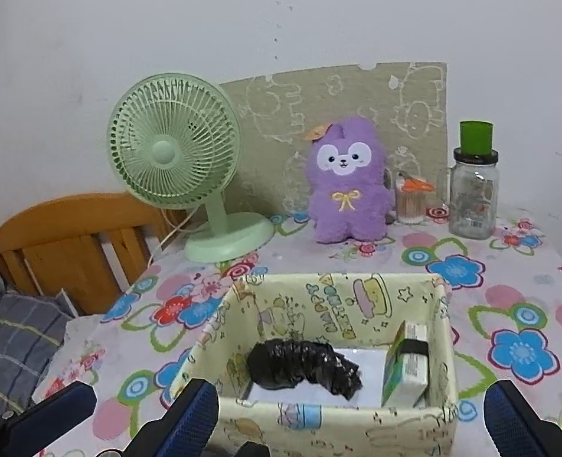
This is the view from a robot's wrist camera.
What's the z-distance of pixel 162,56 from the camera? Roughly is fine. 0.67 meters
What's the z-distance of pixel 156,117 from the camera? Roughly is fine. 0.49 meters
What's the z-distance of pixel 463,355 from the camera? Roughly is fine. 0.32 meters
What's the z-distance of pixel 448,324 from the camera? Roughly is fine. 0.24 meters
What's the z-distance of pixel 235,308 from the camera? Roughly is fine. 0.33 meters
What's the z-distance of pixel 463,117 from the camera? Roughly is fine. 0.58 meters
